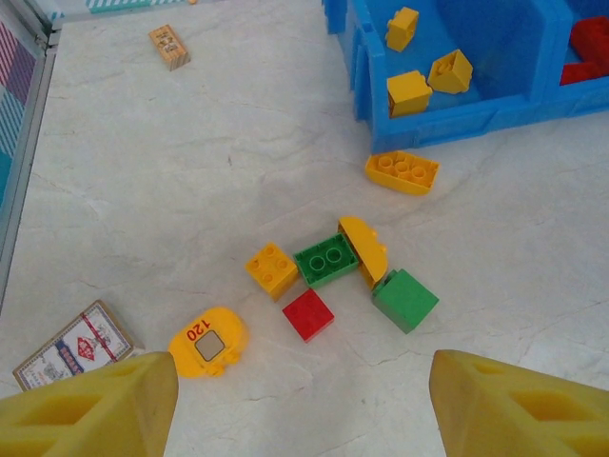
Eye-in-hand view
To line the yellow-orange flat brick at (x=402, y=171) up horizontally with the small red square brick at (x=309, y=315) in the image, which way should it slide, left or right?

left

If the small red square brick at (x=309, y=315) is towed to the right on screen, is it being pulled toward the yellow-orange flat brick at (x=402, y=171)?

yes

